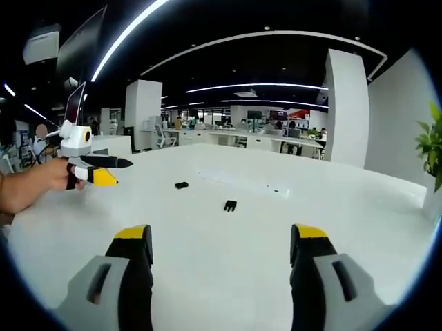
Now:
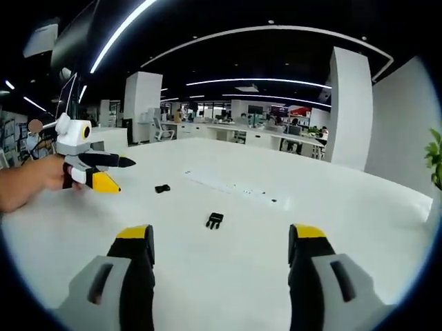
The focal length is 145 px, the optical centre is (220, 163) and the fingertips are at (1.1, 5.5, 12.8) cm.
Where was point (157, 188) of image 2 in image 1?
[177, 185]
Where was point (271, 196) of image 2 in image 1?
[274, 187]
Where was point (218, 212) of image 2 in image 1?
[232, 199]
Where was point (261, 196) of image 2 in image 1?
[265, 188]
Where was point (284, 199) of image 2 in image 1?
[285, 190]
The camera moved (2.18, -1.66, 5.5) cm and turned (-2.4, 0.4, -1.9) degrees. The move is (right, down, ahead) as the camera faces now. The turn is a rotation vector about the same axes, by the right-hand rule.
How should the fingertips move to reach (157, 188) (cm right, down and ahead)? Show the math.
In image 1: (177, 185)
Lens distortion: too large to triangulate
Depth ~ 27.1 cm
Right of the camera ~ -12.8 cm
Down from the camera ~ 5.0 cm
Offset = (right, down, depth) - fingertips = (-12.8, 5.0, 27.1) - (1.1, 5.5, 12.8) = (-13.9, -0.5, 14.3) cm
Between the fingers? no
